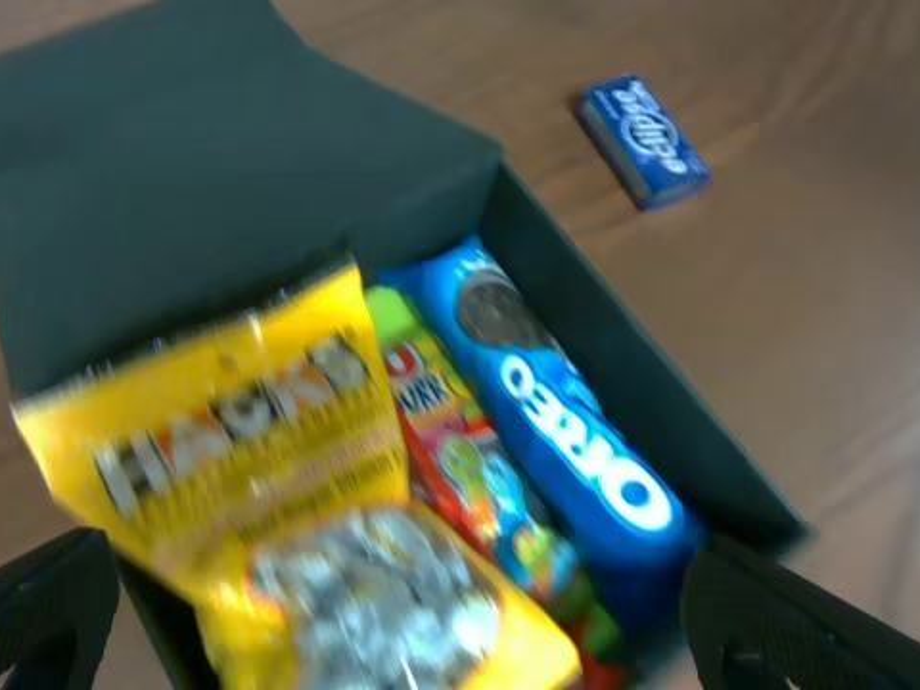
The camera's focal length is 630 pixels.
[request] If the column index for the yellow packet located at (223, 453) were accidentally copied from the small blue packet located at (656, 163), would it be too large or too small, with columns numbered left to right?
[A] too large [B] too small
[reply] A
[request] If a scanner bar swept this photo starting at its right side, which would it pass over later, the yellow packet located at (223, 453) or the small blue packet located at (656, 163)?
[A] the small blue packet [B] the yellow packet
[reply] B
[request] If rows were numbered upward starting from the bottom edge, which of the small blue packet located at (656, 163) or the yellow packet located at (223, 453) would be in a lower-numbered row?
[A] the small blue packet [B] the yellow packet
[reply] B
